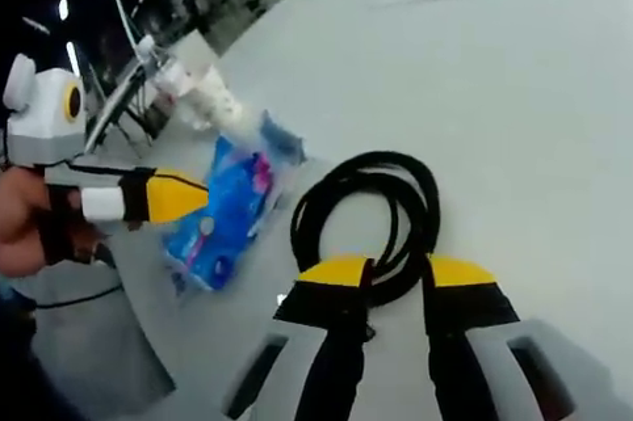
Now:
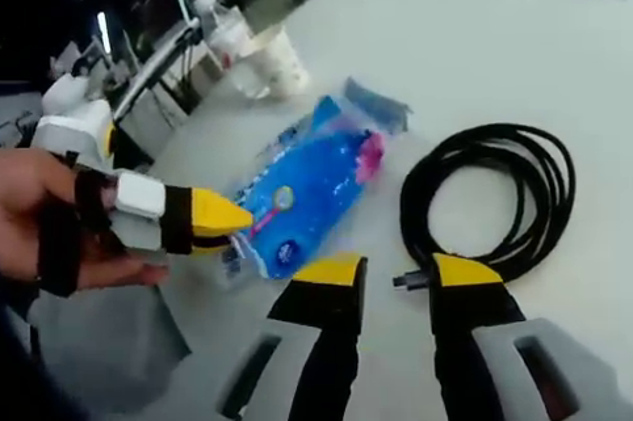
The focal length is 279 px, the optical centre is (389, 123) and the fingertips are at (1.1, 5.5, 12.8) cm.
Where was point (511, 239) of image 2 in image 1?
[386, 259]
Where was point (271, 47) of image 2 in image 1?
[202, 86]
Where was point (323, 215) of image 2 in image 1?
[239, 239]
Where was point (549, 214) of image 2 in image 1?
[419, 232]
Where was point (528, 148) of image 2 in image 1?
[408, 171]
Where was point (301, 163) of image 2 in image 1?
[219, 195]
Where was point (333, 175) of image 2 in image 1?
[241, 205]
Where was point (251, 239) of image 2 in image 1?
[190, 263]
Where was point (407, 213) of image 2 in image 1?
[297, 237]
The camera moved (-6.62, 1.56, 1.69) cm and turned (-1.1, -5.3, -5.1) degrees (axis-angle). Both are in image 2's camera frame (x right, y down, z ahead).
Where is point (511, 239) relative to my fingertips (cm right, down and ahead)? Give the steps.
In image 1: (386, 259)
Lens distortion: too large to triangulate
Estimated depth ~ 13.3 cm
Right of the camera ~ 6.7 cm
Down from the camera ~ 6.4 cm
Offset = (right, down, depth) - fingertips = (6.7, 6.4, 13.3) - (1.1, 5.5, 12.8) = (5.6, 0.9, 0.5) cm
Between the fingers? no
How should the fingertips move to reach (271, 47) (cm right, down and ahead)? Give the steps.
In image 1: (202, 86)
Lens distortion: too large to triangulate
Estimated depth ~ 29.1 cm
Right of the camera ~ -13.6 cm
Down from the camera ~ -8.7 cm
Offset = (right, down, depth) - fingertips = (-13.6, -8.7, 29.1) - (1.1, 5.5, 12.8) = (-14.7, -14.2, 16.3) cm
Between the fingers? no
